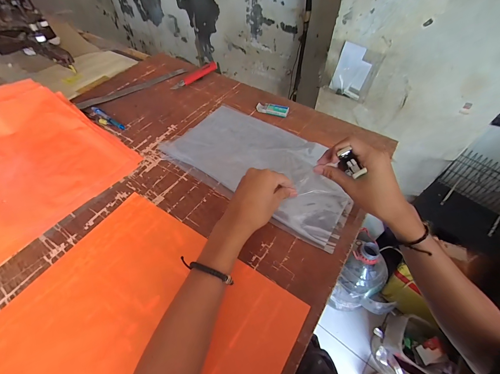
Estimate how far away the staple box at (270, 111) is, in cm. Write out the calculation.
Opposite edges: (256, 106), (288, 112)
True size ≈ 8.3 cm
Size in pixels = sqrt((288 - 256)^2 + (112 - 106)^2) = 33 px
Focal length ≈ 240 px
Distance from the camera = focal length * true size / size in pixels = 240 * 8.3 / 33 = 60.4 cm
